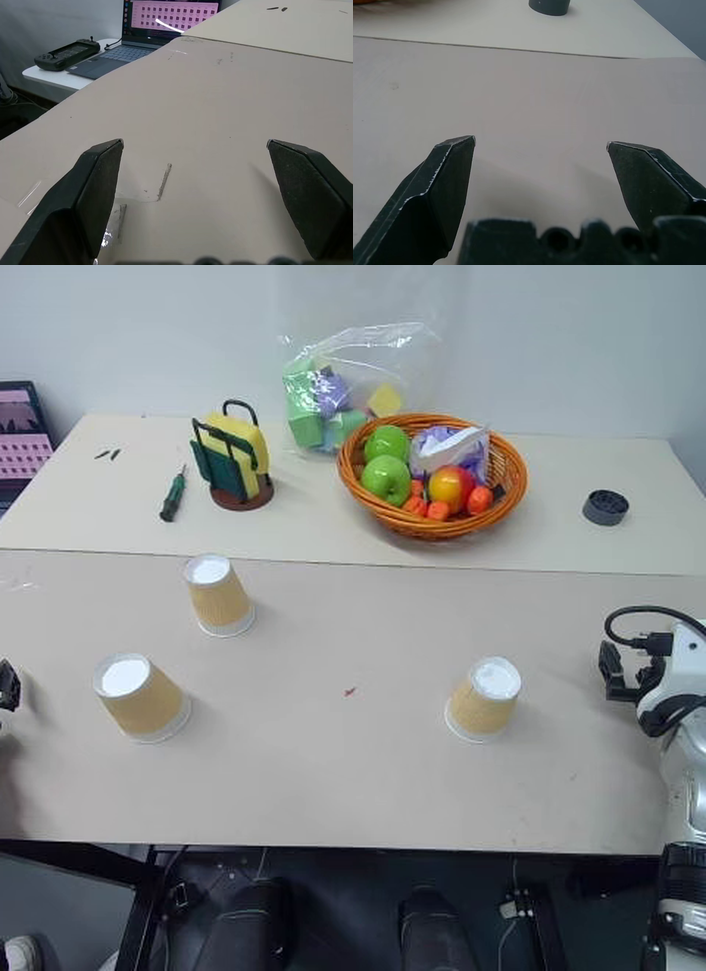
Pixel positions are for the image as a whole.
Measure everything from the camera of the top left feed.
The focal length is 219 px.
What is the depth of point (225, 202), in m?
0.110
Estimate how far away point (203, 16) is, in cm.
62.8
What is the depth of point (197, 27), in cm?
36.2
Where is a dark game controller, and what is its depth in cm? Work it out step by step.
Location: (66, 53)
Edges: (39, 67), (98, 43)
Size in the image = sqrt((98 - 39)^2 + (67 - 43)^2) = 64 px
Physical size: about 20.5 cm
Distance from the camera = focal length * physical size / size in the image = 219 * 20.5 / 64 = 70.1 cm
